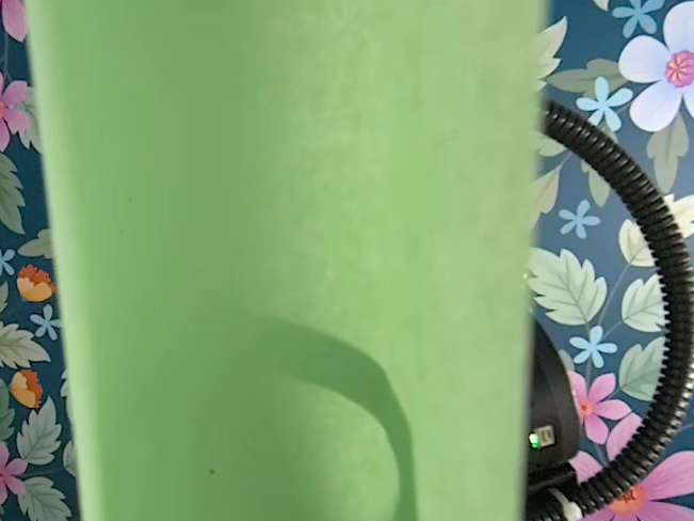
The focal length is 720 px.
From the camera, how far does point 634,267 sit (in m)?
0.688

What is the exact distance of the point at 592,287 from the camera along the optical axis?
0.689m

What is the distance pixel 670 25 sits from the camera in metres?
0.657

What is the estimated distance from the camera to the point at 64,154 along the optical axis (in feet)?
0.245

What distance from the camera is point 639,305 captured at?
694mm

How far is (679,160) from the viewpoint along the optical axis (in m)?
0.673

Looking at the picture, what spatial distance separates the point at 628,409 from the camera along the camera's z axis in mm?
707
